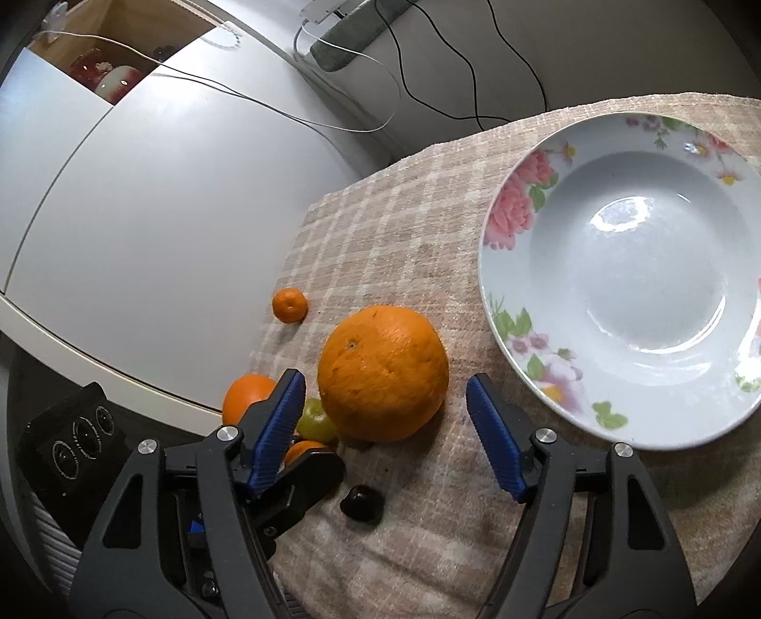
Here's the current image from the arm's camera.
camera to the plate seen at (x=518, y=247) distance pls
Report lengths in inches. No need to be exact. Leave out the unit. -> 5
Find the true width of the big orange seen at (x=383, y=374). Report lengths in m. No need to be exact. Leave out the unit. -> 0.07
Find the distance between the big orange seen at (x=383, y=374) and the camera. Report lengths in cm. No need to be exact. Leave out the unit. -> 13
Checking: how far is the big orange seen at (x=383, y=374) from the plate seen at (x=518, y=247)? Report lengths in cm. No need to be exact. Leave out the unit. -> 9
